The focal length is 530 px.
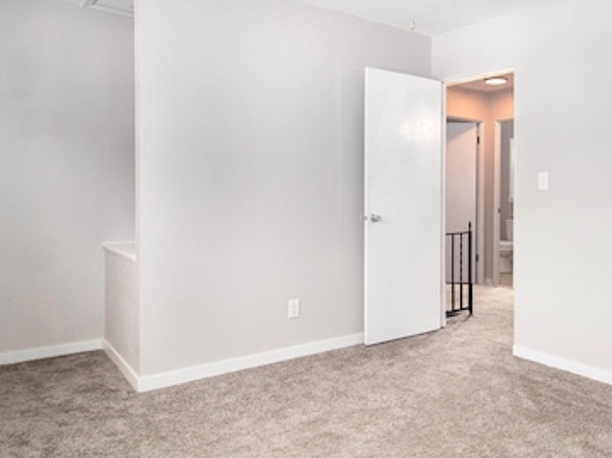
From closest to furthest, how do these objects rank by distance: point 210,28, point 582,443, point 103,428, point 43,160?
point 582,443, point 103,428, point 210,28, point 43,160

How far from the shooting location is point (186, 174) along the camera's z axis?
3.25m

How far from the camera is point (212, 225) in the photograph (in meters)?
3.36

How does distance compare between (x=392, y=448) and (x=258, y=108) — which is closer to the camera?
(x=392, y=448)

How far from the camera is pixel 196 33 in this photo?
3.22 metres

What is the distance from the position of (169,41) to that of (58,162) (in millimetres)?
1338

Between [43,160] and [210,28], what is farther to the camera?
[43,160]

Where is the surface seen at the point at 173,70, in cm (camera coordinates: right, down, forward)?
(-76, -92, 316)

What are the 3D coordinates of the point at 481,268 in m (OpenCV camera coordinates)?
(2.19, 0.49, 6.45)

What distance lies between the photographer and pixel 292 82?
3595 millimetres

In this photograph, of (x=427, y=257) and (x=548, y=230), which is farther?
(x=427, y=257)

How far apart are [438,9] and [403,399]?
258 cm

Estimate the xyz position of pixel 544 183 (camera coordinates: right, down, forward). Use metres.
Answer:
(1.59, -0.31, 3.38)

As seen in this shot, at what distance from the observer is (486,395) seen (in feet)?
9.52

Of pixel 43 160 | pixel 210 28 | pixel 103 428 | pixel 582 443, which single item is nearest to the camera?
pixel 582 443

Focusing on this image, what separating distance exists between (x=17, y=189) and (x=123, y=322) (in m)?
1.16

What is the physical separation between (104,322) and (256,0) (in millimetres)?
2493

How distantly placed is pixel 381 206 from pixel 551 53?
1.55 meters

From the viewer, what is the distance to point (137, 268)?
10.5 feet

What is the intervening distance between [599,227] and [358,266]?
1675 millimetres

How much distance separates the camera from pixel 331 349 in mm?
3836

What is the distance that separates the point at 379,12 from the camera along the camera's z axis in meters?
3.72

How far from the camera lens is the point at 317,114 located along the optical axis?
3.73m
